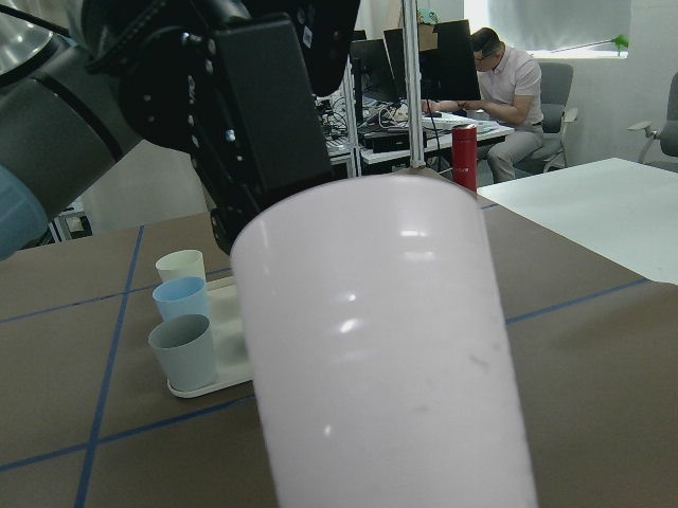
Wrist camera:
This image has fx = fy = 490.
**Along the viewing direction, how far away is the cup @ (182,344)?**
Roughly 65.4 cm from the viewpoint.

